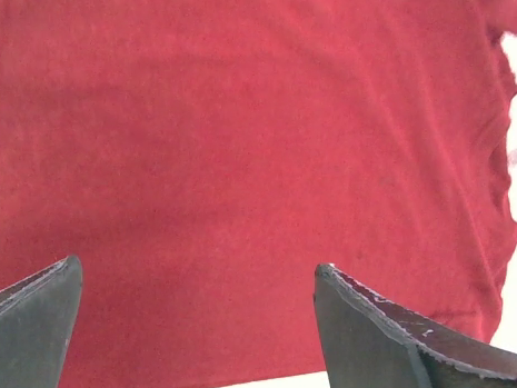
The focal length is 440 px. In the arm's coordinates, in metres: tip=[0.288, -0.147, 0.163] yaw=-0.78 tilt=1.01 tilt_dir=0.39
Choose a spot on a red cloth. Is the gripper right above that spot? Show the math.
Red cloth: pixel (210, 123)
Spot straight below the gripper: (81, 249)
Offset right in the image ≈ 0.091 m
Offset up in the image ≈ 0.091 m
Image right, in the arm's axes = (cos(yaw), sin(yaw)) = (cos(-0.78), sin(-0.78)) = (0.711, -0.703)
Image up, in the arm's axes = (-sin(yaw), cos(yaw)) = (0.703, 0.711)
Move = offset right × image right + offset up × image up = 0.091 × (0.711, -0.703) + 0.091 × (0.703, 0.711) = (0.129, 0.001) m
Goal = tip + move = (0.288, -0.147) + (0.129, 0.001) = (0.417, -0.146) m
Distance to move = √(0.129² + 0.001²) = 0.129 m
Lined up (within 0.02 m)? 0.129 ≥ 0.02, so no
